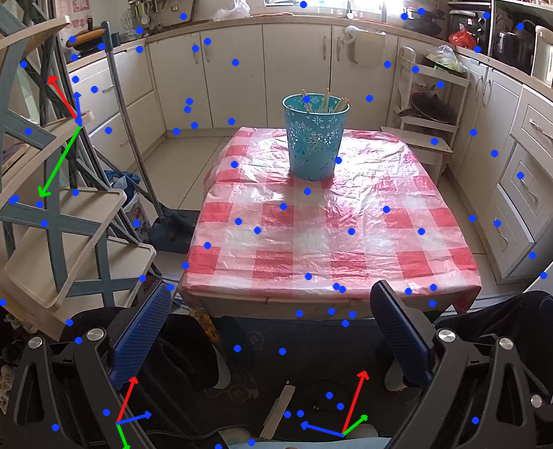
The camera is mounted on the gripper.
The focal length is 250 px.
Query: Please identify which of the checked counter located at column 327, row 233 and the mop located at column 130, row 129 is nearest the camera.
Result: The checked counter
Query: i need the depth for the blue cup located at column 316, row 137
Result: Approximately 437 millimetres
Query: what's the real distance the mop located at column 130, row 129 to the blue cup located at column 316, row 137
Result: Approximately 485 millimetres
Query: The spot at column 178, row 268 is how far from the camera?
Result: Approximately 879 millimetres
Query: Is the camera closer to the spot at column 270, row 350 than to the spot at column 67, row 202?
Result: No
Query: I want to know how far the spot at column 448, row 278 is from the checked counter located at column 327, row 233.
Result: Approximately 225 millimetres
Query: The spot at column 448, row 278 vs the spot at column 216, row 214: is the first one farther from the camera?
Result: No
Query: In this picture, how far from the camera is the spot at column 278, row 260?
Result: Approximately 373 millimetres
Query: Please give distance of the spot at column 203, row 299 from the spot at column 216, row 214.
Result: Approximately 165 millimetres
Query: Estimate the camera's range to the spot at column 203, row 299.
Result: Approximately 342 millimetres
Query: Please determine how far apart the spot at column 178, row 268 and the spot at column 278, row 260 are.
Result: Approximately 639 millimetres
